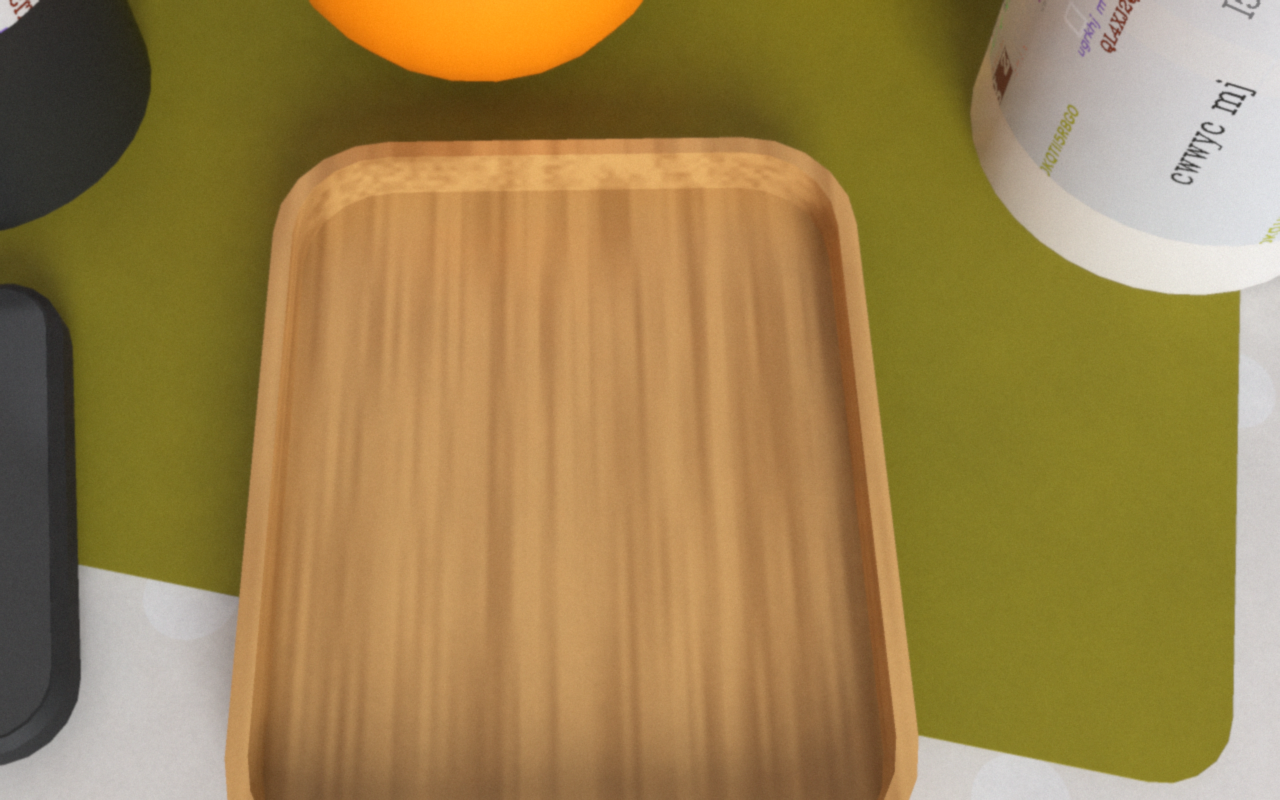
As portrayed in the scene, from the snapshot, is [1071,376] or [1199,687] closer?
[1199,687]

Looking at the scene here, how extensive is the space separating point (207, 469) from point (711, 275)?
3.38 inches

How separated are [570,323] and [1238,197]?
10.4 centimetres

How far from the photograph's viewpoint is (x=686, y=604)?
0.215m

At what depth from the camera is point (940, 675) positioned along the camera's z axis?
0.704 ft

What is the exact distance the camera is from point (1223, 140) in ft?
0.686

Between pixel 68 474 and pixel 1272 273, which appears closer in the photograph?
pixel 68 474

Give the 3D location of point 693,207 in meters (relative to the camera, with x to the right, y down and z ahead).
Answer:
(0.009, -0.032, 0.247)

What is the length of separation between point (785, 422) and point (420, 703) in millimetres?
70

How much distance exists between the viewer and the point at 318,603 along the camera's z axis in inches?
8.42

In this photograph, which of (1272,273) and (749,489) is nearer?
(749,489)

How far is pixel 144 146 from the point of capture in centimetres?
25.3

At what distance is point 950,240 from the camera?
0.249m

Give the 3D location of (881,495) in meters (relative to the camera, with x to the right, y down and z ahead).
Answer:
(0.035, 0.014, 0.213)

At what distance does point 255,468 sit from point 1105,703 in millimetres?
128

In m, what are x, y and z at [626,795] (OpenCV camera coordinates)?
(-0.002, 0.055, 0.203)

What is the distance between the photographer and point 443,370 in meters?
0.232

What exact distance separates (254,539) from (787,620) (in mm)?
78

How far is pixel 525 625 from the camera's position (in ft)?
0.699

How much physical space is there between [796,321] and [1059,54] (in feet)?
0.187

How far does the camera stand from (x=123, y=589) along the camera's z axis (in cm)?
21.8
